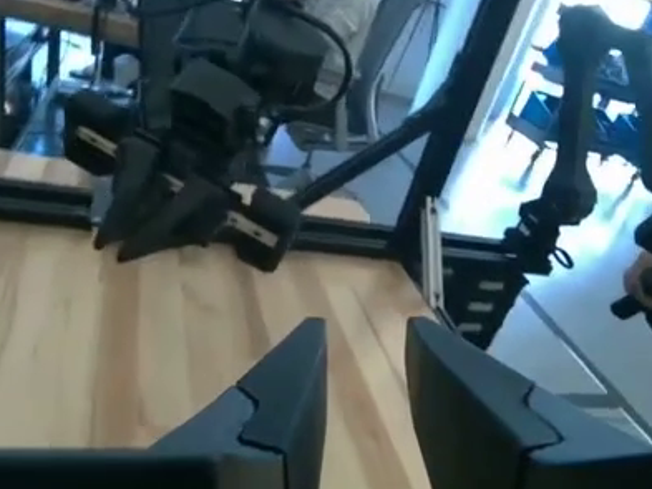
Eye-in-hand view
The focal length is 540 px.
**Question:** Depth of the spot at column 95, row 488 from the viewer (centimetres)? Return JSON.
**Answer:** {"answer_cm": 3.5}

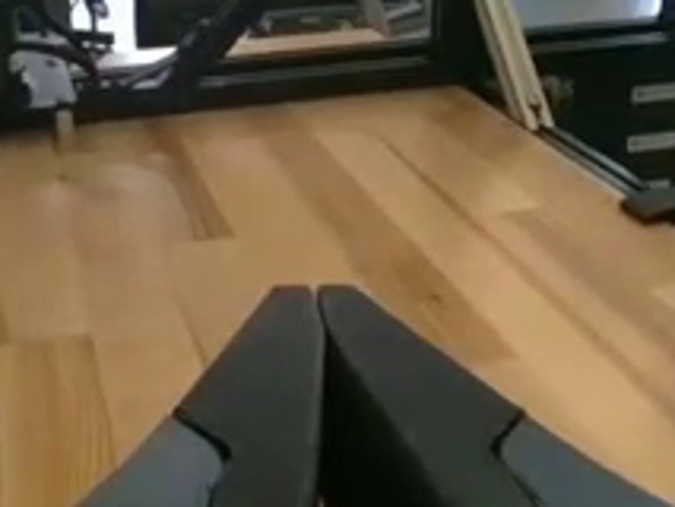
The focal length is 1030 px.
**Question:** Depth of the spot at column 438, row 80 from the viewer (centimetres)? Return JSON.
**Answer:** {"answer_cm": 80.6}

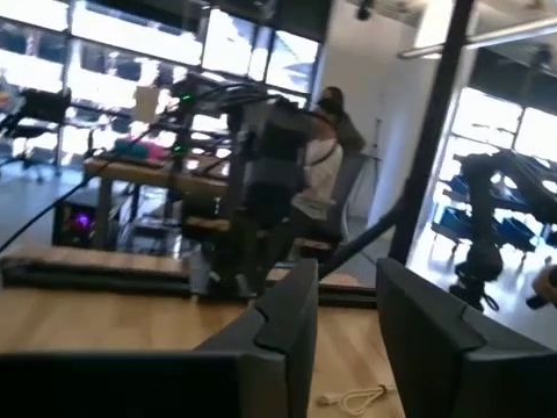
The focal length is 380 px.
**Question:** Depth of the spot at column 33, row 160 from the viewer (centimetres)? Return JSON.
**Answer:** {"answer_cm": 405.0}

